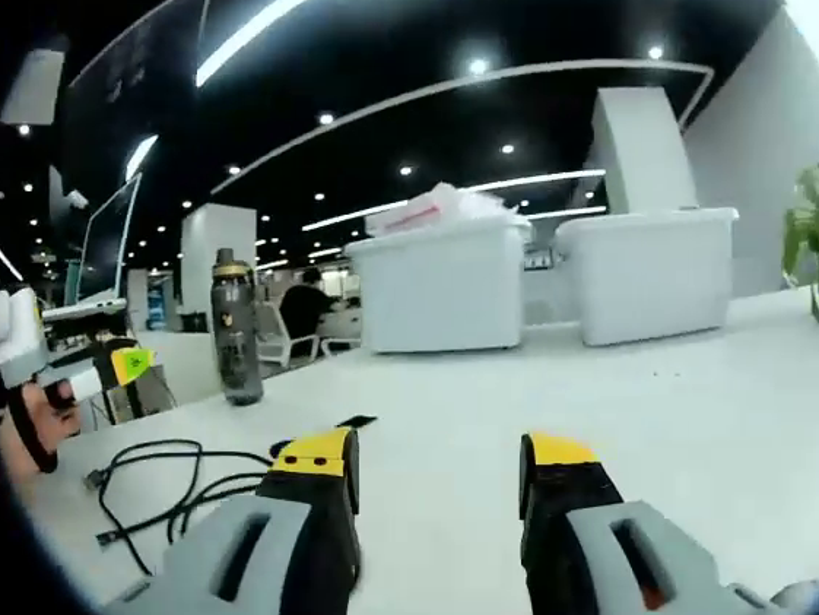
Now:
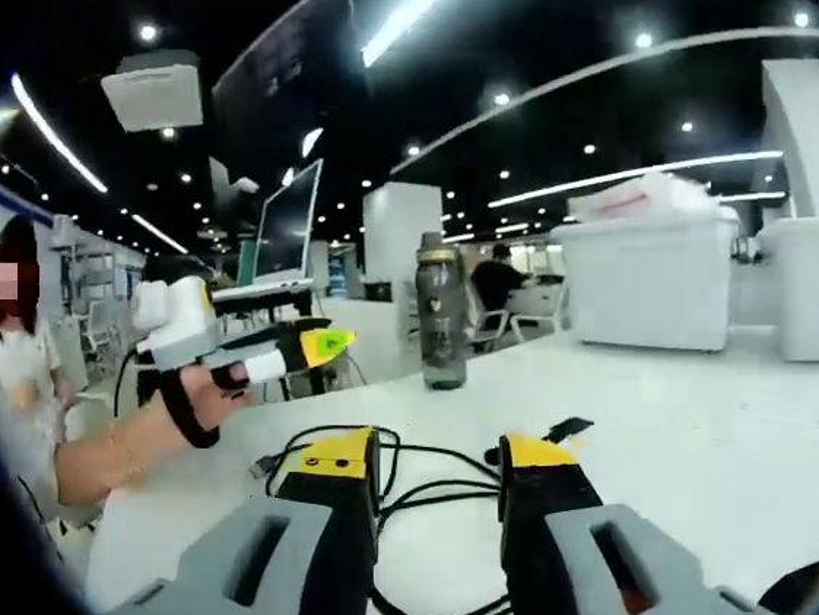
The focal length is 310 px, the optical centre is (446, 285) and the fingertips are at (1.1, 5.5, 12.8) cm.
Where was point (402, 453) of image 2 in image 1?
[203, 459]
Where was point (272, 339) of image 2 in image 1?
[89, 357]
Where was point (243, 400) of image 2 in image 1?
[72, 422]
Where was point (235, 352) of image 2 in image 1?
[61, 370]
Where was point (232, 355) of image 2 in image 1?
[59, 373]
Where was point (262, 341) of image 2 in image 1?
[81, 359]
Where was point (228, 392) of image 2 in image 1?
[59, 411]
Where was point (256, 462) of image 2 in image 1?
[88, 476]
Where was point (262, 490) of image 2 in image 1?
[95, 501]
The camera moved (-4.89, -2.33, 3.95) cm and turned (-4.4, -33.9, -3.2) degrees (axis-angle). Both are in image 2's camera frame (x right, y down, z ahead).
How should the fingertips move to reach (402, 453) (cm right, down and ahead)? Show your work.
Same point in image 1: (203, 459)
Lens distortion: too large to triangulate
Depth ≈ 27.5 cm
Right of the camera ≈ -4.4 cm
Down from the camera ≈ 16.8 cm
Offset = (right, down, depth) - fingertips = (-4.4, 16.8, 27.5) - (1.1, 5.5, 12.8) = (-5.5, 11.3, 14.7) cm
Would the fingertips close on that exact spot? no
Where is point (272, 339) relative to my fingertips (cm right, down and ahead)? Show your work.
Same point in image 1: (89, 357)
Lens distortion: too large to triangulate
Depth ≈ 22.8 cm
Right of the camera ≈ -14.7 cm
Down from the camera ≈ 4.5 cm
Offset = (right, down, depth) - fingertips = (-14.7, 4.5, 22.8) - (1.1, 5.5, 12.8) = (-15.8, -1.0, 10.0) cm
Would the fingertips close on that exact spot? no
